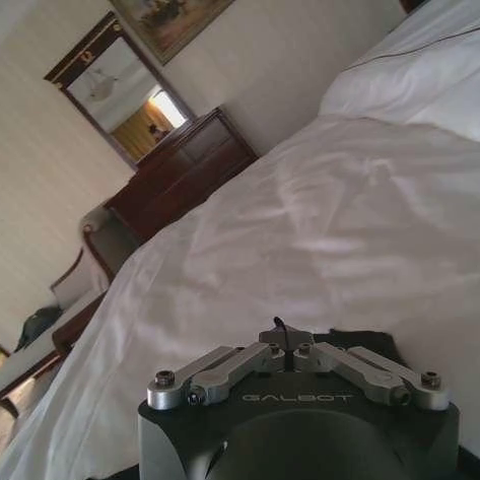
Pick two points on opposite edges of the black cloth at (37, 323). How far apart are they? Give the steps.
Physical size ≈ 45.4 cm
Edges: (18, 340), (57, 306)
Size in the image = √((57 - 18)² + (340 - 306)²) = 52 px
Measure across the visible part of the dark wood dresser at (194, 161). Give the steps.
Physical size ≈ 113.3 cm
Edges: (121, 220), (235, 129)
Size in the image = √((235 - 121)² + (220 - 129)²) = 146 px
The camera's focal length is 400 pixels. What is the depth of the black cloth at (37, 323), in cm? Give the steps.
Depth = focal length · physical size / size in the image = 400 · 45.4 / 52 = 349.2 cm
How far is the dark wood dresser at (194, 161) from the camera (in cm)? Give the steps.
Depth = focal length · physical size / size in the image = 400 · 113.3 / 146 = 310.4 cm
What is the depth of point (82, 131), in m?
3.30
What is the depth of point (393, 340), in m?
0.33
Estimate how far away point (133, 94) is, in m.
3.19
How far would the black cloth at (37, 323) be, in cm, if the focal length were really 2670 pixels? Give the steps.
Depth = focal length · physical size / size in the image = 2670 · 45.4 / 52 = 2331.1 cm
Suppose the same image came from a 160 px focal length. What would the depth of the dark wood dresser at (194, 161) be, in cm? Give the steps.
Depth = focal length · physical size / size in the image = 160 · 113.3 / 146 = 124.2 cm
